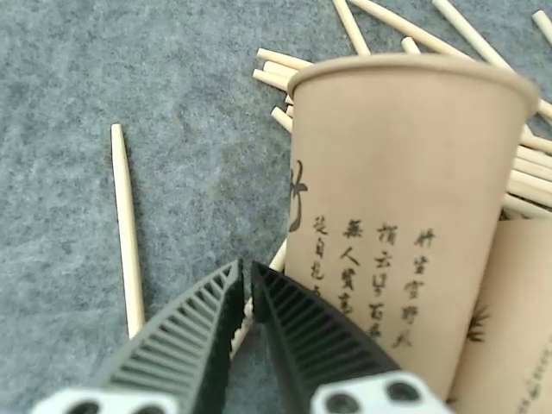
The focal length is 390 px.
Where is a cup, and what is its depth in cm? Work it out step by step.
Pixel: (405, 216)
Edges: (291, 177), (492, 240)
Size in the image = sqrt((492 - 291)^2 + (240 - 177)^2) = 211 px
Actual size ≈ 6.1 cm
Distance from the camera = focal length * actual size / size in the image = 390 * 6.1 / 211 = 11.3 cm
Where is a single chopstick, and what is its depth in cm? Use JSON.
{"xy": [126, 224], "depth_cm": 16.1}
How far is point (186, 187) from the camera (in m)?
0.168
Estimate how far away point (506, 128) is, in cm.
10.5
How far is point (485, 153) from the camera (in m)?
0.104
